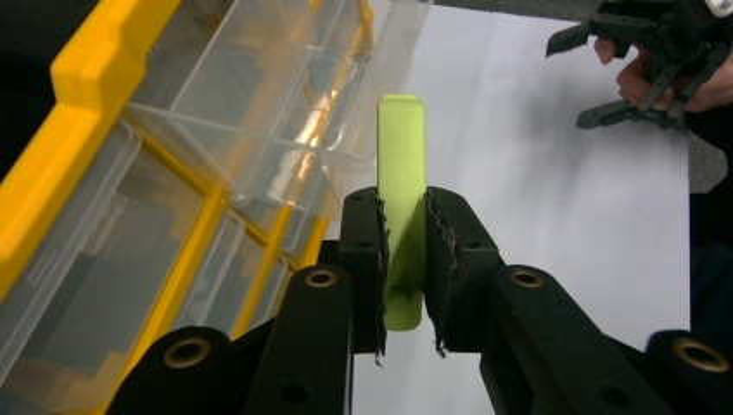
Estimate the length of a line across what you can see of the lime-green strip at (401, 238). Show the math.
True size ~ 6.4 cm
Edge pixels: (401, 95), (401, 329)
Size in pixels = 329 - 95 = 234 px
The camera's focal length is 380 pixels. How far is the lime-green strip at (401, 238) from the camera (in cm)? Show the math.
Distance from the camera = focal length * true size / size in pixels = 380 * 6.4 / 234 = 10.4 cm
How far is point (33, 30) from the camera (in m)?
0.131
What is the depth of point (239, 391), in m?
0.062
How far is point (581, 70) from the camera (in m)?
0.475
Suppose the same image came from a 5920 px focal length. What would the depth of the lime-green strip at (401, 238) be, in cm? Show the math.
Distance from the camera = focal length * true size / size in pixels = 5920 * 6.4 / 234 = 161.9 cm
